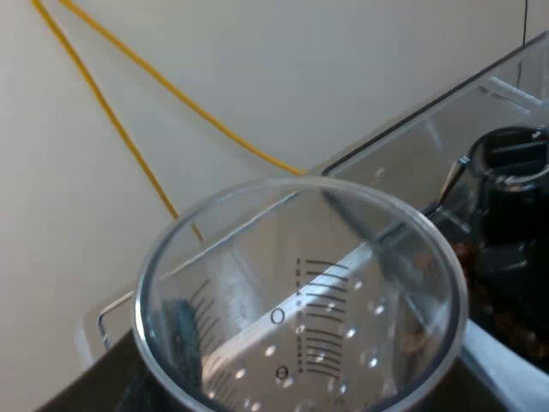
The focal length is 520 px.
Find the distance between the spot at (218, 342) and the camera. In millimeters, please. Around 113 millimeters
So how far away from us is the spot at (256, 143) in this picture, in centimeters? Around 102.9 centimeters
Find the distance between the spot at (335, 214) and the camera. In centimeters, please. Around 10.3 centimeters
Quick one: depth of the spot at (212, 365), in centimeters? Around 11.2 centimeters
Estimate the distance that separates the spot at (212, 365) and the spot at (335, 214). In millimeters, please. Around 42 millimeters
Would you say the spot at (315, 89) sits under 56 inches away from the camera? Yes
